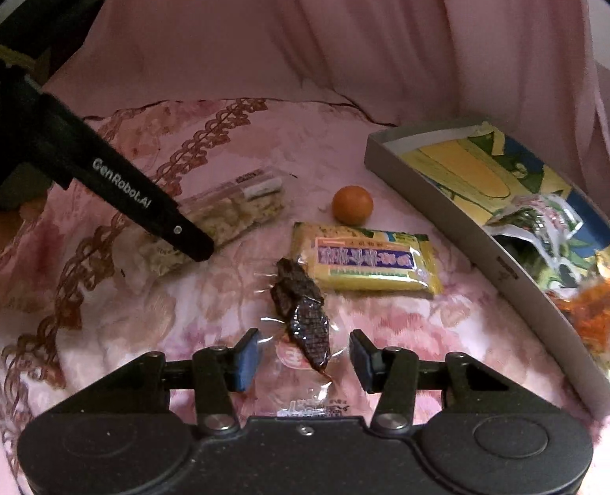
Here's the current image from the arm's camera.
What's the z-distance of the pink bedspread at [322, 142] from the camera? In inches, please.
about 12.9in
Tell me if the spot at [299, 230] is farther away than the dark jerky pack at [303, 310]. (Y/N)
Y
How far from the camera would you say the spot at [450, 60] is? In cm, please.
about 35.8cm
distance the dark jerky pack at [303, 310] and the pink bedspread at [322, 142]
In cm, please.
about 24.4cm
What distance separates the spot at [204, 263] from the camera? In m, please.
about 0.203m
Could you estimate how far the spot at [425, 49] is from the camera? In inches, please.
about 14.8in
